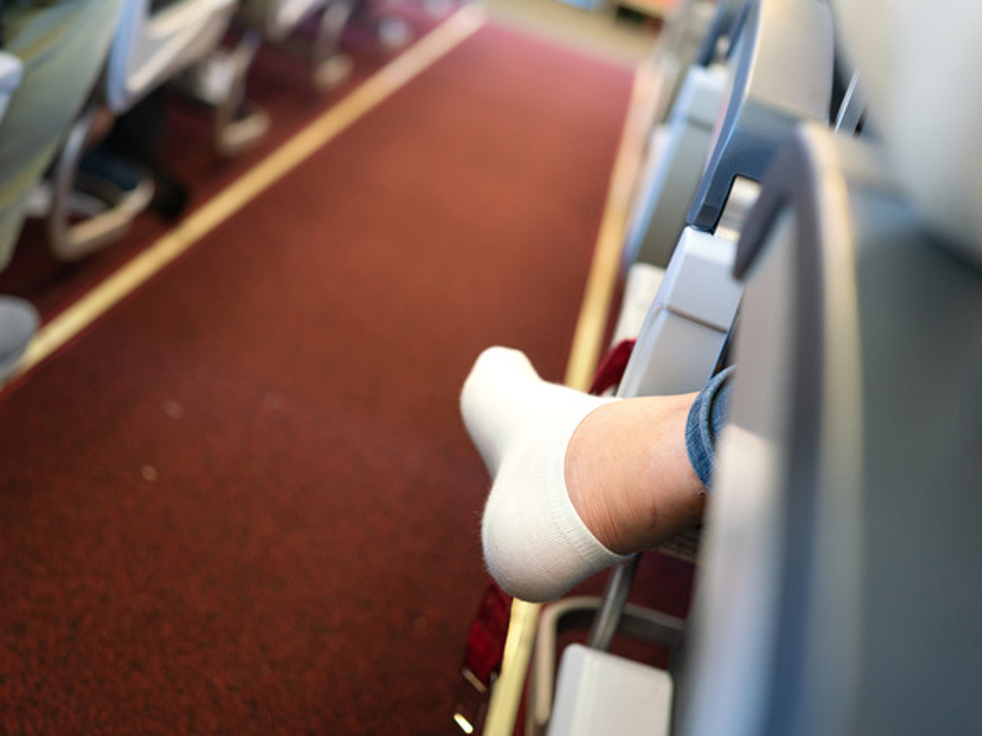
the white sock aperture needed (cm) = 10
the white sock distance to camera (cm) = 107
